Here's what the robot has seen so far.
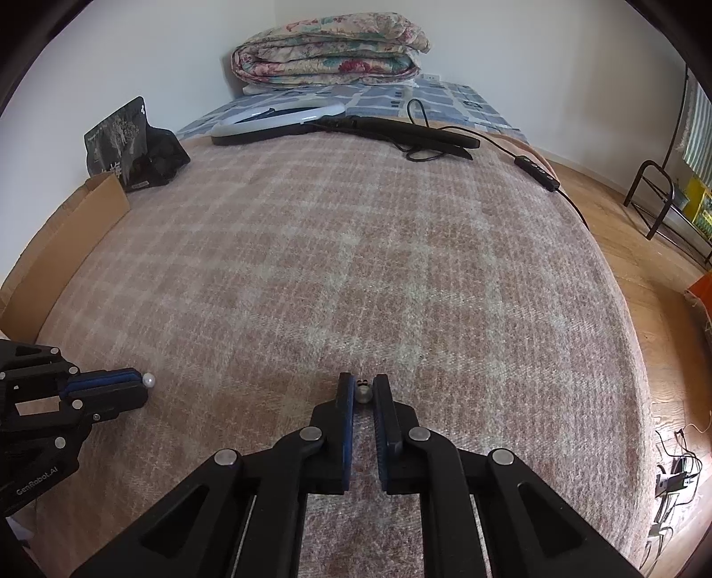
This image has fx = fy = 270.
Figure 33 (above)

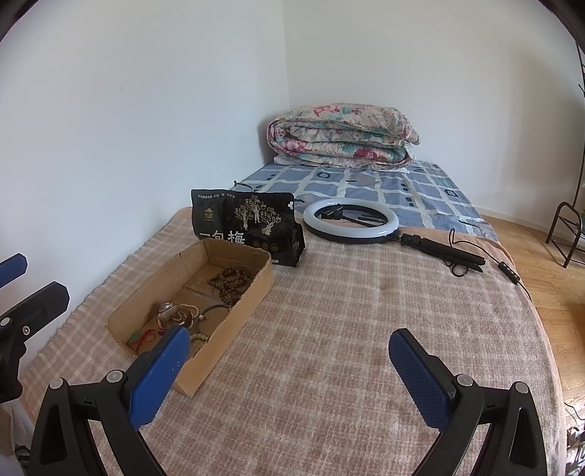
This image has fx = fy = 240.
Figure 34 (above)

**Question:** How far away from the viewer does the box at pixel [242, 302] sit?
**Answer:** ~31.6 centimeters.

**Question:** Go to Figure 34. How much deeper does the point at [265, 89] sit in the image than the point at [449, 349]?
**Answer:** ~85.1 centimeters.

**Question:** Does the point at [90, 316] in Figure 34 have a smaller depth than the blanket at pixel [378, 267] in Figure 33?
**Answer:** No.

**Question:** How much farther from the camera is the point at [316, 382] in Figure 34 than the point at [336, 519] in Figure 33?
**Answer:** 16.8 centimeters.

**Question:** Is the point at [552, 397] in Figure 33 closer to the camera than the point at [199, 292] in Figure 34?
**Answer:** Yes.

